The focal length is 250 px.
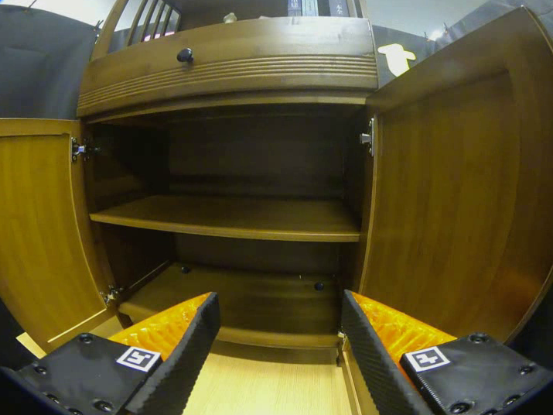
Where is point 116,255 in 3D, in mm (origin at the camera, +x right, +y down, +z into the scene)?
(-380, 134, 493)

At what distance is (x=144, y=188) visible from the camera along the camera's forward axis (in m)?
0.604

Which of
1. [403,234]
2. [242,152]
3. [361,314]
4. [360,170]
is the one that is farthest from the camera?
[242,152]

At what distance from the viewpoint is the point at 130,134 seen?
51.3 centimetres

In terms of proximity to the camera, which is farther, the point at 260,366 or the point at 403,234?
the point at 260,366

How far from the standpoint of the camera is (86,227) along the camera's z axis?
394 millimetres

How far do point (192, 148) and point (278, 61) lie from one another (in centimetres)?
47.5

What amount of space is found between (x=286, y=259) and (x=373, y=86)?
23.52 inches

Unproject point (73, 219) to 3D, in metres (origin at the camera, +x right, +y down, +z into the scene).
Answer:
(-0.392, 0.034, 0.361)

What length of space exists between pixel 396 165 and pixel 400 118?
5.5 centimetres

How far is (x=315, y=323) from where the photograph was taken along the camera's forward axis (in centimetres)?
51.9

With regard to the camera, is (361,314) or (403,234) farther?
(403,234)

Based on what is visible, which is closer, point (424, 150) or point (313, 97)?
point (424, 150)

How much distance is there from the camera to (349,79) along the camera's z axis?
28.1cm

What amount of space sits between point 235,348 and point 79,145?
638 millimetres

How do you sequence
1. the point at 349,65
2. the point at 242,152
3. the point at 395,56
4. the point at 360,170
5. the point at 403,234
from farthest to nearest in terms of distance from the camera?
1. the point at 395,56
2. the point at 242,152
3. the point at 360,170
4. the point at 349,65
5. the point at 403,234

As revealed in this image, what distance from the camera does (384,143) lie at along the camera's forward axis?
0.257m

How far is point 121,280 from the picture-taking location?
1.657 ft

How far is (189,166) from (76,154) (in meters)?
0.379

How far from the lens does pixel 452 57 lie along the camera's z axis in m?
0.103

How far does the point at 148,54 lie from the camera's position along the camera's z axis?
302mm

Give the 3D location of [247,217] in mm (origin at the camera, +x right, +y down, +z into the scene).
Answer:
(-52, 22, 450)

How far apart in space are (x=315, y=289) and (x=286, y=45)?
0.655 m
